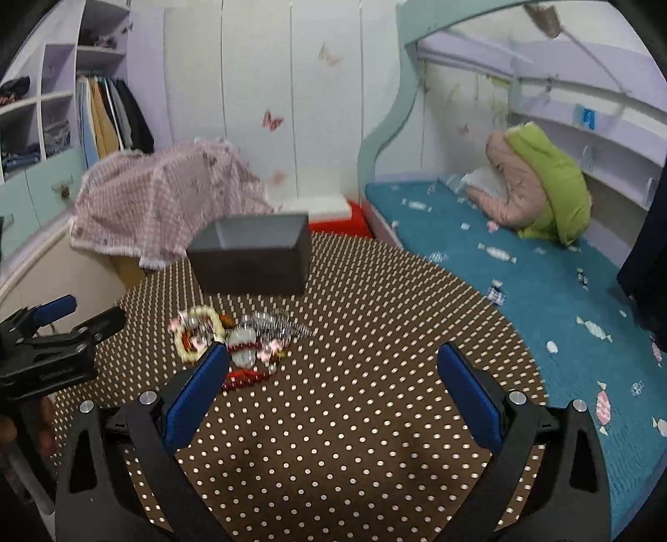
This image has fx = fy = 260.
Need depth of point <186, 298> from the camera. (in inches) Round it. Depth: 12 inches.
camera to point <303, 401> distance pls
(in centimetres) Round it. 19 centimetres from the camera.
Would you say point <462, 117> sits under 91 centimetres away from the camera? No.
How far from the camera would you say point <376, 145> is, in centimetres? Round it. Its depth is about 139 centimetres.
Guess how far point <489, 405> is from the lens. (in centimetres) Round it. Its depth is about 6 centimetres.
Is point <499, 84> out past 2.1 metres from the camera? No.
